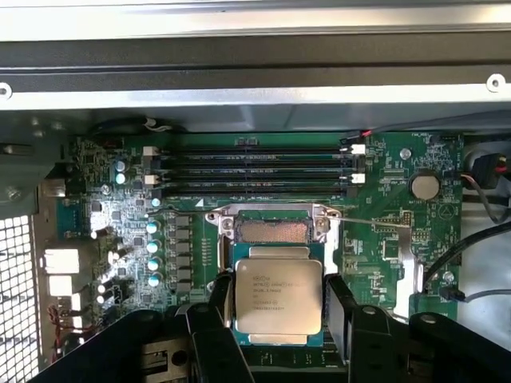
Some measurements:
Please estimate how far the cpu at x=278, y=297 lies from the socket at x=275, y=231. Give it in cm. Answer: It comes to 9.8 cm.
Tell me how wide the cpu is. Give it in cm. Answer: Something like 3.9 cm.
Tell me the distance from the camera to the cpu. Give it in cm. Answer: About 14.2 cm from the camera.
